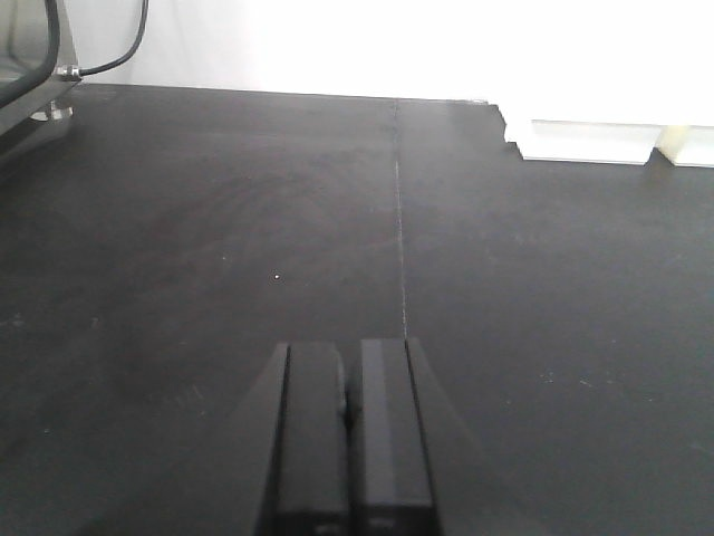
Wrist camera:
**Question:** Quick one: depth of the spot at pixel column 36, row 161?
**Answer:** 22.3 in

**Question:** Which is closer to where the photo was taken from, the spot at pixel column 556, row 126 or the spot at pixel column 647, row 391?
**Answer:** The spot at pixel column 647, row 391

**Question:** What is the distance between the camera and the spot at pixel column 701, row 76?
**Answer:** 28.9 in

**Question:** Depth of the spot at pixel column 189, row 142 from the viewer?
**Answer:** 24.5 in

**Question:** The spot at pixel column 256, row 333 — depth?
**Answer:** 14.0 in

**Question:** what depth is the spot at pixel column 627, row 137 at
**Answer:** 22.7 in

